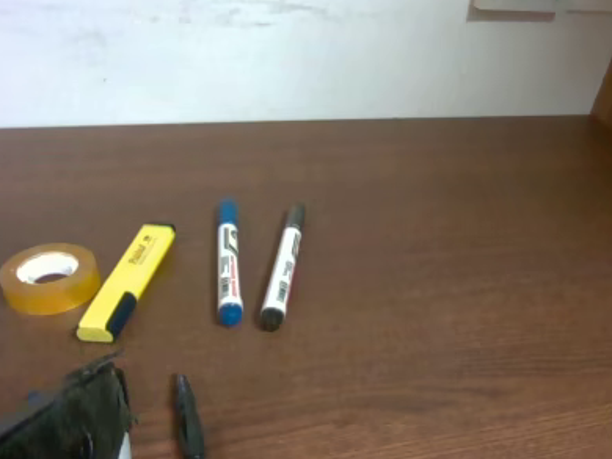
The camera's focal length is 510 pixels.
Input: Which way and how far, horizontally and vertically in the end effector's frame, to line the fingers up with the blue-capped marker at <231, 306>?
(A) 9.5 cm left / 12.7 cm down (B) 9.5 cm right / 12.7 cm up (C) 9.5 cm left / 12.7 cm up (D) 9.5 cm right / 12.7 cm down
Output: A
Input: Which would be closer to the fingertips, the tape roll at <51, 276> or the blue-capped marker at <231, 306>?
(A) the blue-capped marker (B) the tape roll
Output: A
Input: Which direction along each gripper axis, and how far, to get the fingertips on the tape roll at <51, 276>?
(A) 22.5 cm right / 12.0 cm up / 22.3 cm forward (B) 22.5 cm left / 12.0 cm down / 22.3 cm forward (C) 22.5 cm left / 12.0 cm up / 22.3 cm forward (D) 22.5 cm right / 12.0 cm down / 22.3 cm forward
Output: B
